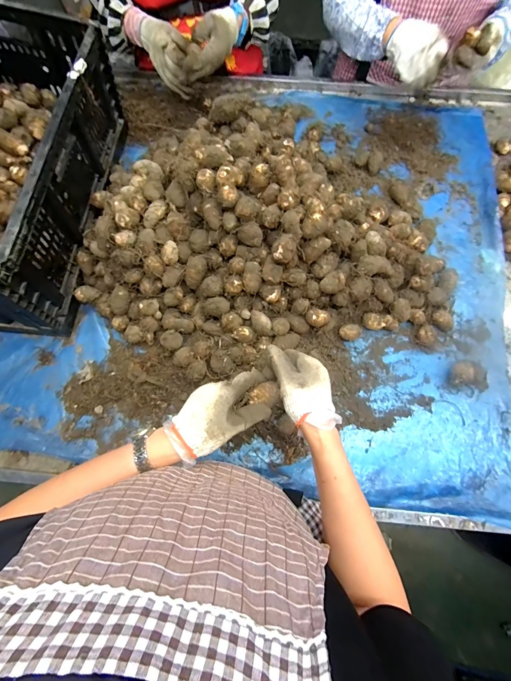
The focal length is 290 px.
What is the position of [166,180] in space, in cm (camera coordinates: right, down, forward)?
(-17.6, -31.8, 56.9)

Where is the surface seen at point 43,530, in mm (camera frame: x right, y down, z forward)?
(-174, 155, 234)

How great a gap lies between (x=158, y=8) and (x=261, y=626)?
3.652ft

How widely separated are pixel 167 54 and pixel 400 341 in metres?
0.811

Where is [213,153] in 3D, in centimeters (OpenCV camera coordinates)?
(-7.4, -32.5, 49.8)

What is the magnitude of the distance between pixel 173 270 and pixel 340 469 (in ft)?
1.459

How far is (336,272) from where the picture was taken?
0.537 metres

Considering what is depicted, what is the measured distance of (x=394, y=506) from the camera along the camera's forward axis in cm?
50.1

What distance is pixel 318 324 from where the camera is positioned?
0.558m

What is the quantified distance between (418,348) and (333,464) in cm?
37.2

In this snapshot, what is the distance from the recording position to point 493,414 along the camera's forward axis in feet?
1.799

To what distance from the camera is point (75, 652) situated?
6.10 inches

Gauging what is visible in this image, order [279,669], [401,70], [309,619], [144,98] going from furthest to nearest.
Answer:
1. [144,98]
2. [401,70]
3. [309,619]
4. [279,669]

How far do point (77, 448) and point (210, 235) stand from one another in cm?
47.1

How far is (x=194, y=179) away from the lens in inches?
19.89

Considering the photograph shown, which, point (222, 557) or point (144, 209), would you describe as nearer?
point (222, 557)

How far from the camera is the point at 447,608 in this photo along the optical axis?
1.035 meters

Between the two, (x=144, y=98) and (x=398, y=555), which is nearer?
(x=144, y=98)

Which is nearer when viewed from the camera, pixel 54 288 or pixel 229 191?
pixel 229 191

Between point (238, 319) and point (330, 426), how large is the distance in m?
0.285

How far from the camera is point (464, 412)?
55.4 centimetres

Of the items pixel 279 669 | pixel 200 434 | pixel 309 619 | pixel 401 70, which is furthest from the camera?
pixel 401 70

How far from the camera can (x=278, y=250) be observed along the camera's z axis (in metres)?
0.491
